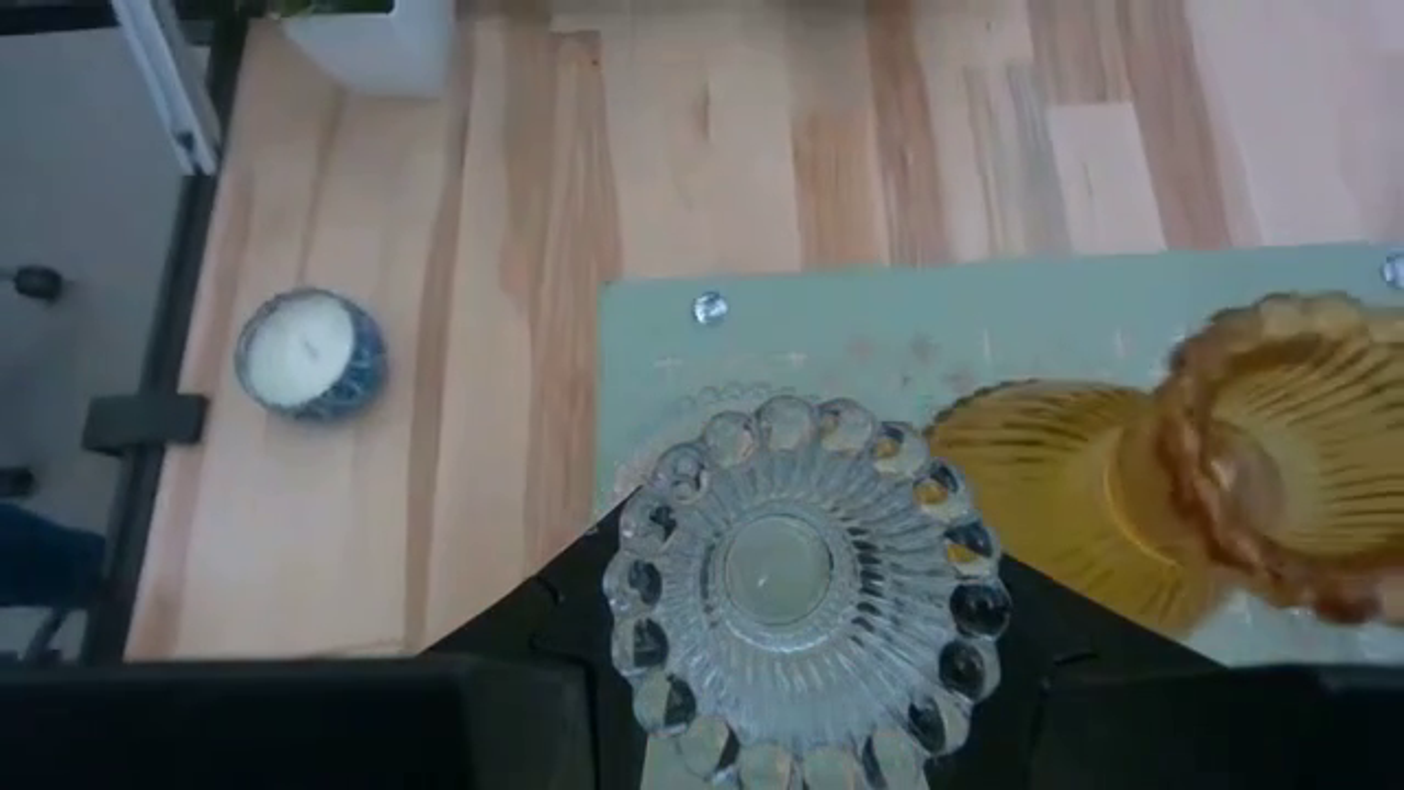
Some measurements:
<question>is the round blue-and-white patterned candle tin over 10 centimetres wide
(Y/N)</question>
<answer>N</answer>
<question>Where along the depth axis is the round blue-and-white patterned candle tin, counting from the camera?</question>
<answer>Approx. 32.5 centimetres</answer>
